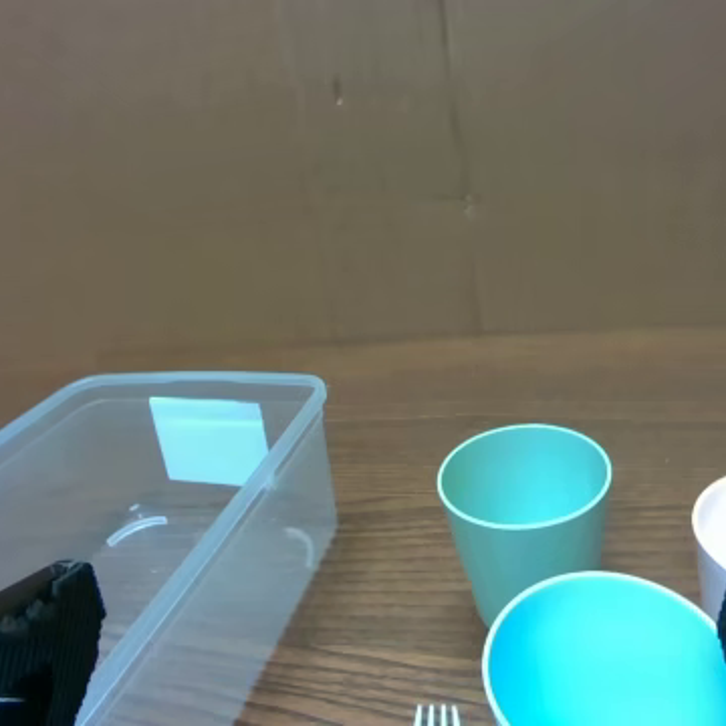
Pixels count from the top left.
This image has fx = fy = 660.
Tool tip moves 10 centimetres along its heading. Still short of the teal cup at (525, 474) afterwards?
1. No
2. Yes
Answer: 2
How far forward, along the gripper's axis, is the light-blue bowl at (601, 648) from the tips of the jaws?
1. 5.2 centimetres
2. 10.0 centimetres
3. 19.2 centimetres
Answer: 2
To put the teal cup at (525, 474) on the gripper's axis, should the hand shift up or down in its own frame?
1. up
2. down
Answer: 2
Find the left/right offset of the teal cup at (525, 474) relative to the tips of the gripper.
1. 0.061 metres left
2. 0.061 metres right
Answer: 2
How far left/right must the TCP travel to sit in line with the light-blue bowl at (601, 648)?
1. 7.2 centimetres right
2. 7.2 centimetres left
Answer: 1
